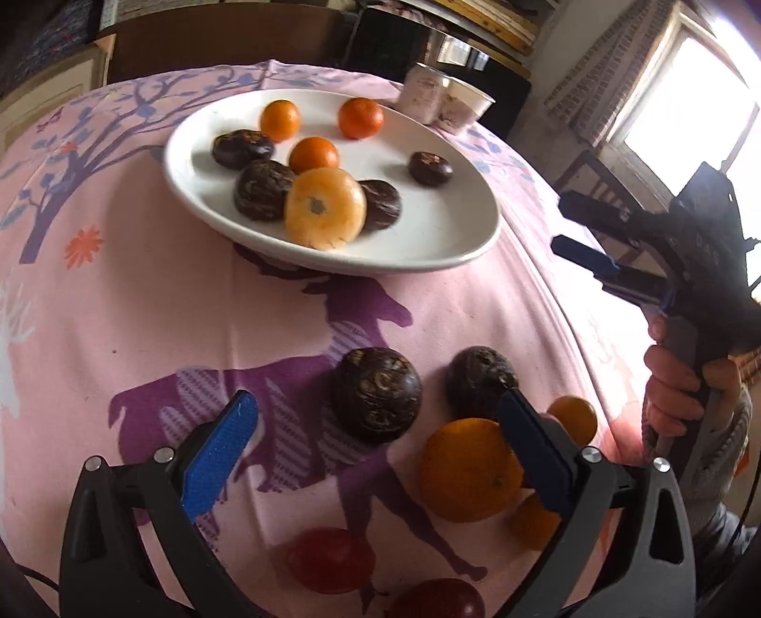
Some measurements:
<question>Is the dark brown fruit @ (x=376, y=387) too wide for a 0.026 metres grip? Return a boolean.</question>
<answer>true</answer>
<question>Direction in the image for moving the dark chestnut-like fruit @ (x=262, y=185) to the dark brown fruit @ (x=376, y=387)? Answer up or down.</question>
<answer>down</answer>
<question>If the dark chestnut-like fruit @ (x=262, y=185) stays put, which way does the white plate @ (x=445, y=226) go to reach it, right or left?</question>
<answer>left</answer>
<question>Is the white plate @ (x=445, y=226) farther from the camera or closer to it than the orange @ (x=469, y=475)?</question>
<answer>farther</answer>
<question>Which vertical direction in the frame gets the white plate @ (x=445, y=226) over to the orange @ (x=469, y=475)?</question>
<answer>down</answer>
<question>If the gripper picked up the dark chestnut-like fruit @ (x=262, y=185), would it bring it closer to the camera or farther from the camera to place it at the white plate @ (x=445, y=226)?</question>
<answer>farther</answer>
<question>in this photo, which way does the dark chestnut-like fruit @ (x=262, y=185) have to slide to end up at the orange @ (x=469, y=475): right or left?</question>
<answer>right</answer>
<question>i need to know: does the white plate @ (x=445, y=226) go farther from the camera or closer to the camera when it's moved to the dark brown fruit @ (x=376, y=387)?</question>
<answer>closer</answer>
